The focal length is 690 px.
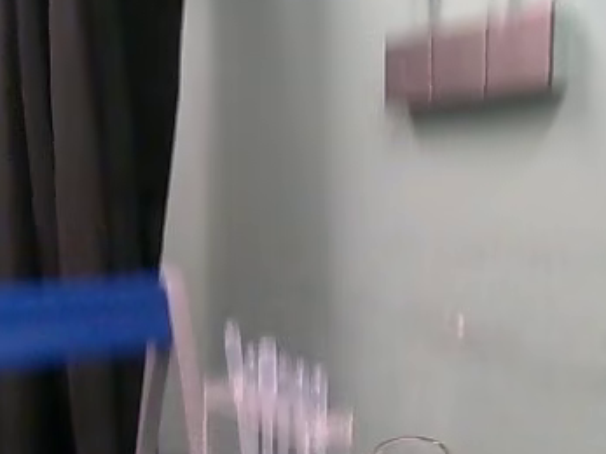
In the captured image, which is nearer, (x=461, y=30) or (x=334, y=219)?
(x=461, y=30)

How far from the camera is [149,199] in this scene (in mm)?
1091

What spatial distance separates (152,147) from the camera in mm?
1207

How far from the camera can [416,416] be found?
992mm

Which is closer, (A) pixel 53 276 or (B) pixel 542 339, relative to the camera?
(B) pixel 542 339

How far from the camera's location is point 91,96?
966 mm

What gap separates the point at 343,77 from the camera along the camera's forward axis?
1.060 meters

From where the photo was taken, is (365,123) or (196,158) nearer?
(365,123)

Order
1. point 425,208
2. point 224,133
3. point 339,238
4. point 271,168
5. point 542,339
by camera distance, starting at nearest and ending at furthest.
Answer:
point 542,339
point 425,208
point 339,238
point 271,168
point 224,133

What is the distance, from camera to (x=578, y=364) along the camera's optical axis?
2.485 ft

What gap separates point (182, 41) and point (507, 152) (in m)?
0.847

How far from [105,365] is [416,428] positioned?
46.1 centimetres

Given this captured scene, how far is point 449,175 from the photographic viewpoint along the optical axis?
35.48 inches

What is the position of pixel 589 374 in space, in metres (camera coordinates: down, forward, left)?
(0.168, 0.747, -0.327)

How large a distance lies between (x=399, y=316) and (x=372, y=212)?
161 mm

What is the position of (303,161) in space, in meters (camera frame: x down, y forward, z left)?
(-0.107, 1.167, -0.002)

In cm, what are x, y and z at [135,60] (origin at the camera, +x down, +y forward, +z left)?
(-28.1, 122.9, 28.2)

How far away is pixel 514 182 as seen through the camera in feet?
2.677

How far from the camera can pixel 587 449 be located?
75.6 centimetres

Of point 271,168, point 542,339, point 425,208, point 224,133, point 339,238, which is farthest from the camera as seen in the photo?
point 224,133

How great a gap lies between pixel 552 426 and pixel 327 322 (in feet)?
1.484

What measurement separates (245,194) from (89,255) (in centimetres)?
39.6

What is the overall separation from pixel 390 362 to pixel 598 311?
373 millimetres
